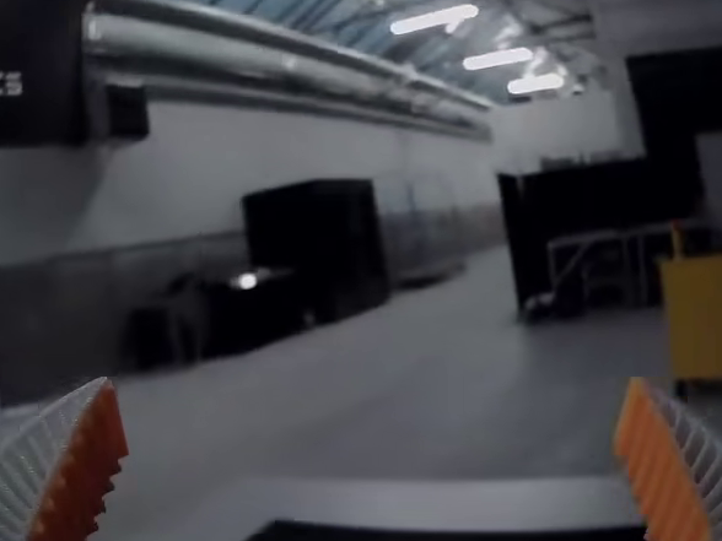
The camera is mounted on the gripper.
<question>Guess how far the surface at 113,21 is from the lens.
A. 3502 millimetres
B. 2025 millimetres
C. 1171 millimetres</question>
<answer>A</answer>
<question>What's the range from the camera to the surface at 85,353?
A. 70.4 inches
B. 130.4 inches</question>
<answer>B</answer>
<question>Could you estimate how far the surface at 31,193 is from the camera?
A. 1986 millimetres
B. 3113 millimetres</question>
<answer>B</answer>
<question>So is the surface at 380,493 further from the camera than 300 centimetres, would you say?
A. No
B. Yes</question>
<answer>A</answer>
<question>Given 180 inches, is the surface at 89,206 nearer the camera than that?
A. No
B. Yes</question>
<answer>B</answer>
